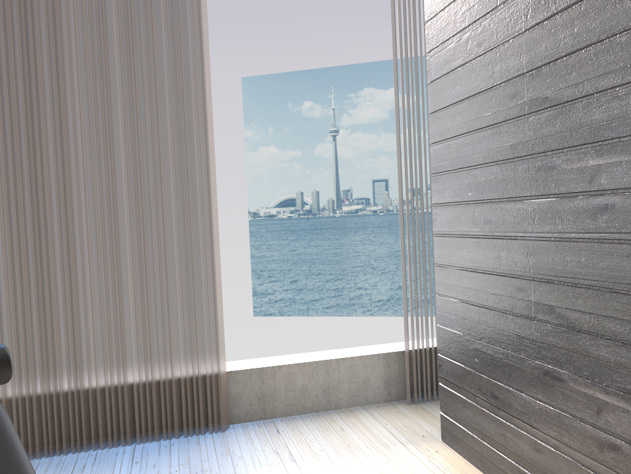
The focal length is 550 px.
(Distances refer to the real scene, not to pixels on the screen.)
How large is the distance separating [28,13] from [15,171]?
2.20 feet

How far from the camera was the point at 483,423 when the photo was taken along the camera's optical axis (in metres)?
2.02

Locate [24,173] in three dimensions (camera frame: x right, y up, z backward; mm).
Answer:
(-1241, 269, -2328)

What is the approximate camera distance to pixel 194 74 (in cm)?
251

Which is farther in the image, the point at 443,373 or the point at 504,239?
the point at 443,373

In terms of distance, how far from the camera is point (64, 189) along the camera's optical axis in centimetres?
236

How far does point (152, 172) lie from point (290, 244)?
30669mm

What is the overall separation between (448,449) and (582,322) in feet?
3.31

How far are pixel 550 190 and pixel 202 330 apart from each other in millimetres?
1654

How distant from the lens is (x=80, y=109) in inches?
93.3

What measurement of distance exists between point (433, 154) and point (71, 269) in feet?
5.37

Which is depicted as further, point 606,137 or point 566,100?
point 566,100

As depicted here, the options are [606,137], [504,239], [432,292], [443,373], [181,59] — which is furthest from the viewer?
[432,292]

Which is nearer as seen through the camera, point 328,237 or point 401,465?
point 401,465

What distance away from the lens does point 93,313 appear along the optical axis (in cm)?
240

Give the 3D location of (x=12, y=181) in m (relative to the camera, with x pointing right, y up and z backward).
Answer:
(-1.28, 0.24, -2.31)

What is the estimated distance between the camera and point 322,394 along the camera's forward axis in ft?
9.08

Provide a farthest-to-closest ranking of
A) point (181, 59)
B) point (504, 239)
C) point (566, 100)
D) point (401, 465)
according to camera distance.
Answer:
point (181, 59) → point (401, 465) → point (504, 239) → point (566, 100)

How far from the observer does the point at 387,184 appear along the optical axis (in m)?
31.4

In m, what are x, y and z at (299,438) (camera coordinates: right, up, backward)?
(-0.07, -0.90, -2.44)

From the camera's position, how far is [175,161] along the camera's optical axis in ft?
8.13

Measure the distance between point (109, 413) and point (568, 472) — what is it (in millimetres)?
1851

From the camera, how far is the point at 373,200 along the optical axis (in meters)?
31.7
